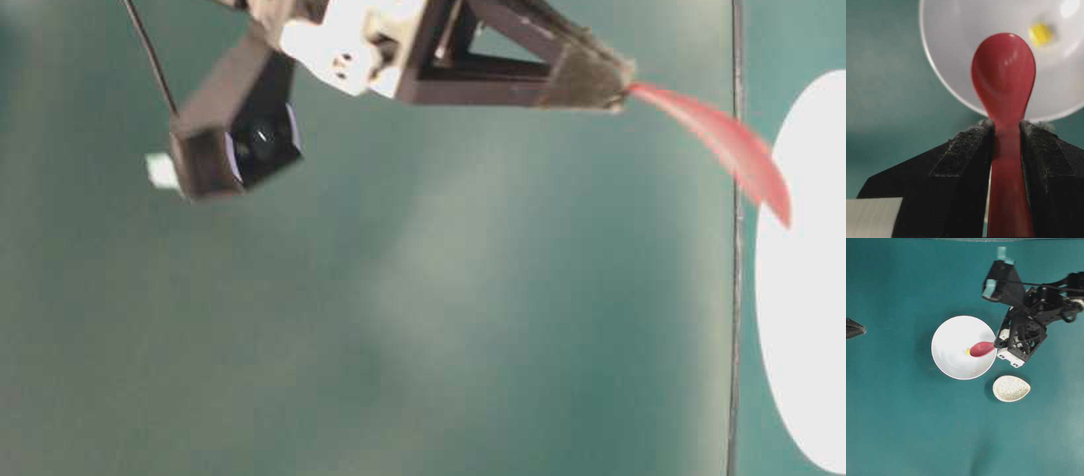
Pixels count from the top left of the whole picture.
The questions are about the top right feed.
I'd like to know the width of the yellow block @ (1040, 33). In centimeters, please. Approximately 1.7 cm
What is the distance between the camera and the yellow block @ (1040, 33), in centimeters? Approximately 28.5 cm
